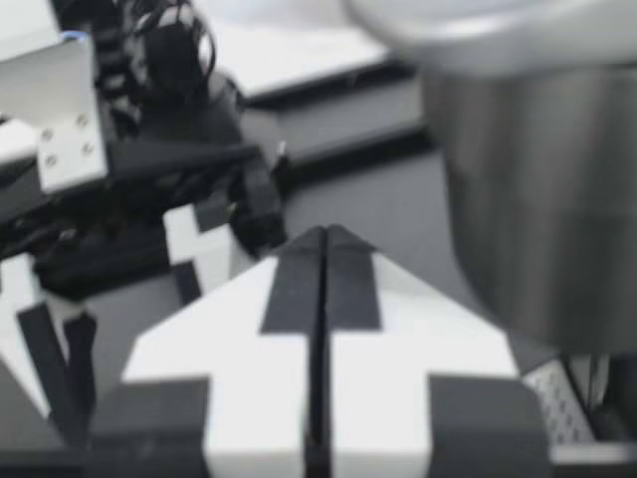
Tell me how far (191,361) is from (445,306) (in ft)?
0.105

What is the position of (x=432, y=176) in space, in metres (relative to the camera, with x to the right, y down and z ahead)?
(0.110, -0.067, 0.598)

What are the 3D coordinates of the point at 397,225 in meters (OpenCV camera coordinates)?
(0.071, -0.020, 0.547)

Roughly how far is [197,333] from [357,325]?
0.062 ft

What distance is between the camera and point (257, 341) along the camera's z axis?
0.236 ft

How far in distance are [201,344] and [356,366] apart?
0.018 metres

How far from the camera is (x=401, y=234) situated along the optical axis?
0.536m

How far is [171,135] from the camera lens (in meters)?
0.564

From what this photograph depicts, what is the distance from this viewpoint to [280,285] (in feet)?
0.284

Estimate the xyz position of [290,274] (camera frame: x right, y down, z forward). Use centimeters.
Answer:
(-0.4, 0.4, 9.0)

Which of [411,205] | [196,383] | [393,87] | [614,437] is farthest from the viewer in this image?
[393,87]

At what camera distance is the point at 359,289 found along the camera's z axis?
8.5 cm

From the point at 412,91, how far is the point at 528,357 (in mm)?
407

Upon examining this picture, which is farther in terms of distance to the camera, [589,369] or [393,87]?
[393,87]

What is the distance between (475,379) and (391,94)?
0.700 meters

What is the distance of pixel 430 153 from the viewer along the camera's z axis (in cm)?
63.1

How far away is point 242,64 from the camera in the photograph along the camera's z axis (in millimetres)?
860

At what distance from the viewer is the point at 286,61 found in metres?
0.842

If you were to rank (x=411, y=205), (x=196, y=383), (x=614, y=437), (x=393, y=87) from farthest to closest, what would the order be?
(x=393, y=87)
(x=411, y=205)
(x=614, y=437)
(x=196, y=383)

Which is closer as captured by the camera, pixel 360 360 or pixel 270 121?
pixel 360 360

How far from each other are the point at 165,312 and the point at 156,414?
0.463m

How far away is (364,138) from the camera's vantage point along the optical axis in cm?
64.9

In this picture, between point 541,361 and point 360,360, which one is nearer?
point 360,360
